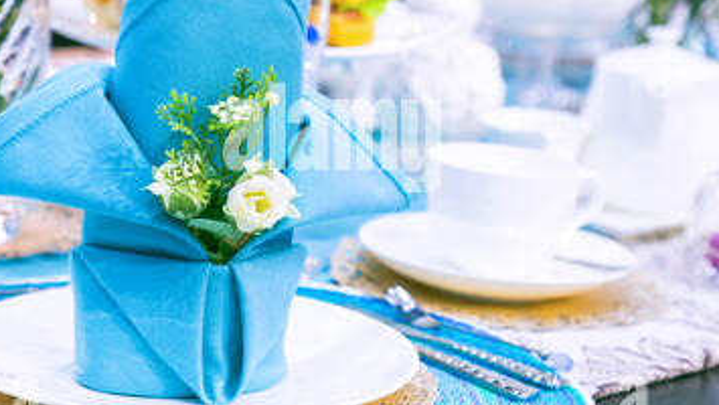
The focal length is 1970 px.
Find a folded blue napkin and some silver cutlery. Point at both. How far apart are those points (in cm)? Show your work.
Folded blue napkin: at (126, 140), depth: about 87.2 cm
Silver cutlery: at (434, 325), depth: about 105.5 cm
Gap across the image: about 17.5 cm
Depth gap = 105.5 - 87.2 = 18.3 cm
Straight-line distance = sqrt(gap across the image^2 + depth gap^2) = sqrt(17.5^2 + 18.3^2) = 25.3 cm
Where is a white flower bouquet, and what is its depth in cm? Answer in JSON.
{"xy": [223, 169], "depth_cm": 86.9}
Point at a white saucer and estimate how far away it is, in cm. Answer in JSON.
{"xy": [306, 391], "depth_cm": 89.0}
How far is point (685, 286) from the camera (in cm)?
120.5
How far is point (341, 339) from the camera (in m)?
0.954
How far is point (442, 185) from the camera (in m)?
1.135
